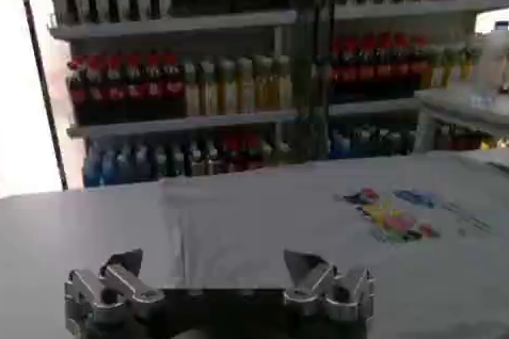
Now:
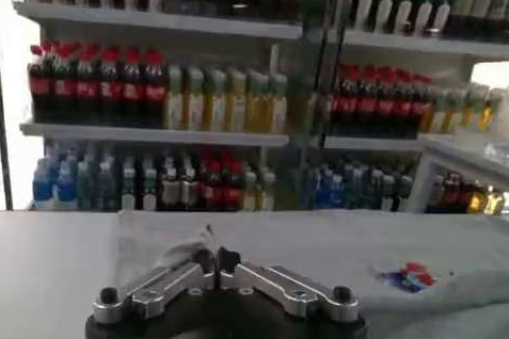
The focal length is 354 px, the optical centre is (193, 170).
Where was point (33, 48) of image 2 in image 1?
[69, 64]
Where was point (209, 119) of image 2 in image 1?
[224, 104]
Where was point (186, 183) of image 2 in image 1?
[210, 162]
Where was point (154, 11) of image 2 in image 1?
[165, 17]
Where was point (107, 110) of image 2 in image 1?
[136, 108]
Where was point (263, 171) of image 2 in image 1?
[278, 143]
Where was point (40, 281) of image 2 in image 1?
[120, 221]
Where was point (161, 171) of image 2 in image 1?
[188, 154]
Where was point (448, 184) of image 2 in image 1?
[455, 135]
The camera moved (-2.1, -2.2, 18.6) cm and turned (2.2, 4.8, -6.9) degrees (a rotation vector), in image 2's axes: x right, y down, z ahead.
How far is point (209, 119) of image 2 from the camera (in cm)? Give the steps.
In image 1: (224, 104)
Lens distortion: small
With the camera's turn undone = (224, 104) rotated by (-2.2, -4.8, 6.9) degrees = (201, 121)
Shift in x = 201 - 209 = -8 px, too small to triangulate
Depth ≈ 120.0 cm
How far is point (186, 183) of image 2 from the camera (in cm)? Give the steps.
In image 1: (210, 162)
Lens distortion: small
With the camera's turn undone = (210, 162) rotated by (-2.2, -4.8, 6.9) degrees = (180, 176)
Shift in y = 176 - 183 = -7 px, too small to triangulate
Depth ≈ 123.4 cm
